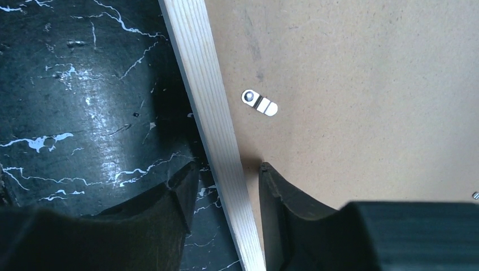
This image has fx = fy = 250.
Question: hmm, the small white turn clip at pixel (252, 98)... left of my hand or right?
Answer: right

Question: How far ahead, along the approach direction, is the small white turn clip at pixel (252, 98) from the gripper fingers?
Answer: 0.040 meters

